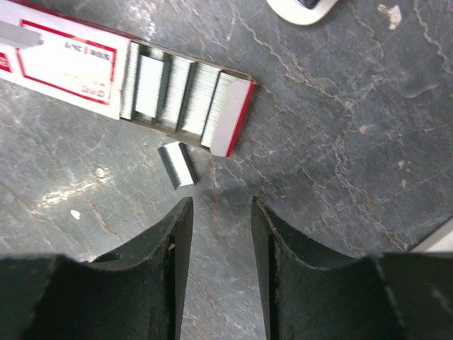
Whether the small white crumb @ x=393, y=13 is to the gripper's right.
yes
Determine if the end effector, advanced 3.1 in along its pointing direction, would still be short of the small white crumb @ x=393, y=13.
no
